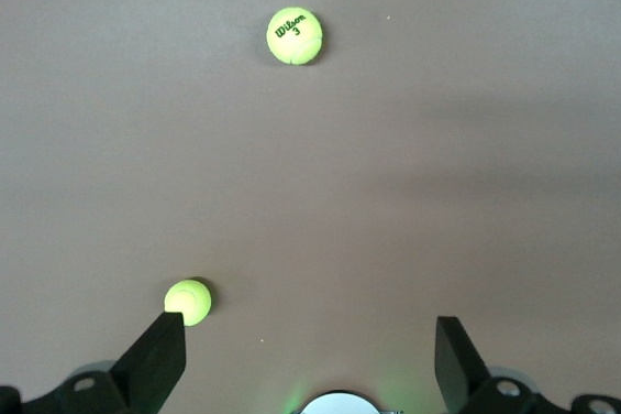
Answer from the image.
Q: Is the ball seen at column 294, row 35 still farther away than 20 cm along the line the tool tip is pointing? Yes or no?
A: Yes
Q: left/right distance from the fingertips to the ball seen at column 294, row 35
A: 4.3 cm to the left
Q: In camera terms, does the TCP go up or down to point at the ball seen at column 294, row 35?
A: Up
